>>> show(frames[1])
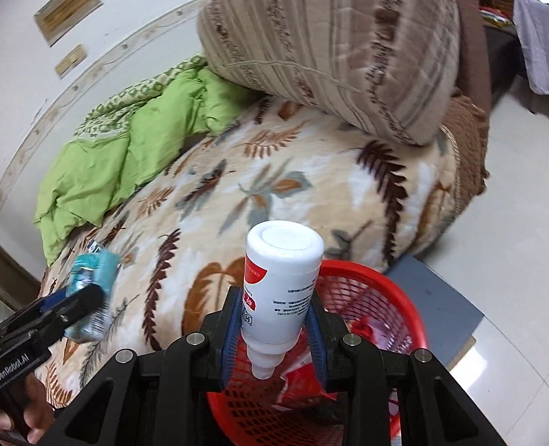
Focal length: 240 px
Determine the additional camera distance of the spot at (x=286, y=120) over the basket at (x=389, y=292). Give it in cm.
37.7 cm
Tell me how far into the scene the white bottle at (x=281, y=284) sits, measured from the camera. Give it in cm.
8.4 cm
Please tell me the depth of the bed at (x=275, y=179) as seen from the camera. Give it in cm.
39.6 cm
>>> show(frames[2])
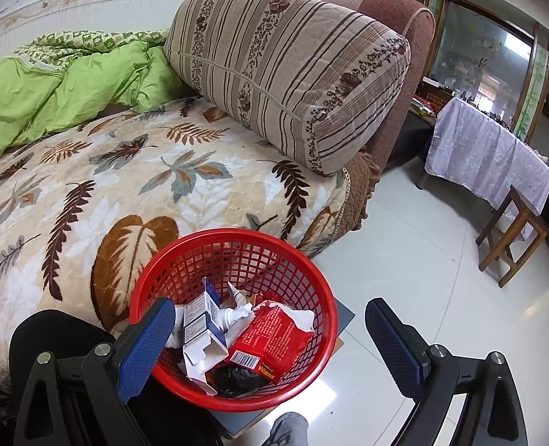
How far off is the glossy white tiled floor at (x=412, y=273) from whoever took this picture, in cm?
90.7 cm
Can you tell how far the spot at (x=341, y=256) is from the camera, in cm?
91.6 cm
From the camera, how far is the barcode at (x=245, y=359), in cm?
23.6 cm
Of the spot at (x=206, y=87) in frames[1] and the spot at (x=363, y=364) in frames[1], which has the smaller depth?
the spot at (x=363, y=364) in frames[1]
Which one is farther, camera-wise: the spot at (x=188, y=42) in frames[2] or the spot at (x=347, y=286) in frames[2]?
the spot at (x=347, y=286) in frames[2]
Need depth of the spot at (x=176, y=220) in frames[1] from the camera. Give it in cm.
46.4 cm
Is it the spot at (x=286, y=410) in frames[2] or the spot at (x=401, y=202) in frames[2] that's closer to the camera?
the spot at (x=286, y=410) in frames[2]
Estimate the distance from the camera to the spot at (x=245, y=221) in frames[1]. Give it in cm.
35.3 cm
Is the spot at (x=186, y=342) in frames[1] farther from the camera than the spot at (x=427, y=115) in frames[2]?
no
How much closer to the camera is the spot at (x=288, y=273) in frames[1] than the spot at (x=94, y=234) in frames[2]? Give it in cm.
16.6 cm
